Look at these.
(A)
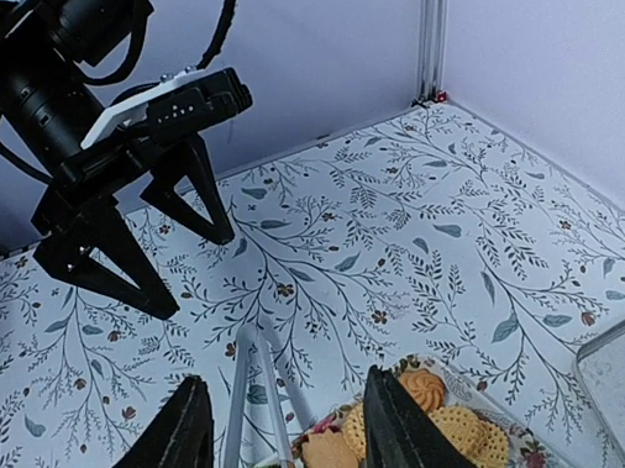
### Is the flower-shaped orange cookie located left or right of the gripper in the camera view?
right

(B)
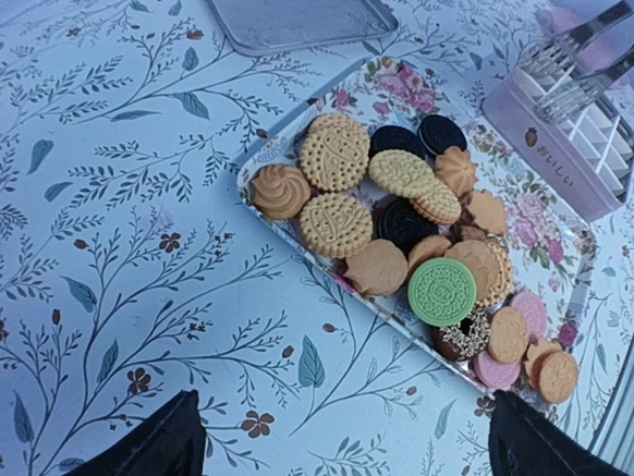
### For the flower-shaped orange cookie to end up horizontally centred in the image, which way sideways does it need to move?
left

